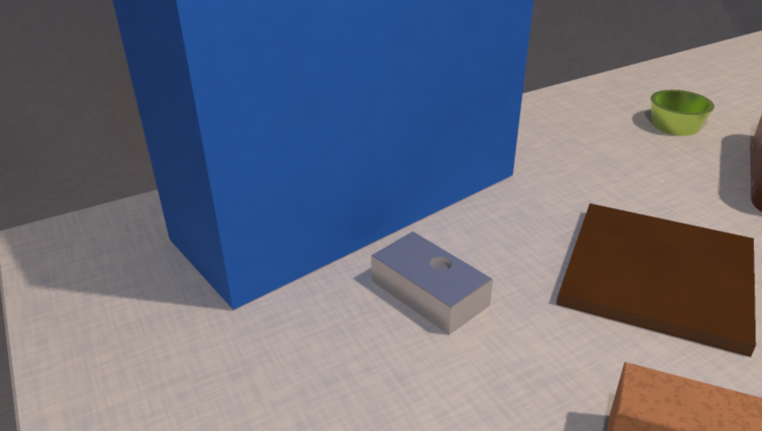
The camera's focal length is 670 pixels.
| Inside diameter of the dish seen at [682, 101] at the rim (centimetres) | 4.3 |
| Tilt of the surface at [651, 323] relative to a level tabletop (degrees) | 89 |
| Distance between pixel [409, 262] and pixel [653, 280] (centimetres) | 14.8 |
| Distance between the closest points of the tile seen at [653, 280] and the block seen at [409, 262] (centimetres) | 4.0 |
